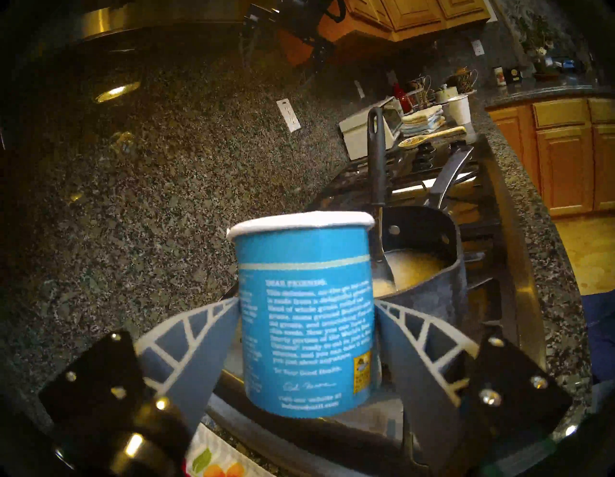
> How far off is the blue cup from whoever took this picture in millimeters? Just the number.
86
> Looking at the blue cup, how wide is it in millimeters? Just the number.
57
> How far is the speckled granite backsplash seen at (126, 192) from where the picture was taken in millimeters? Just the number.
400
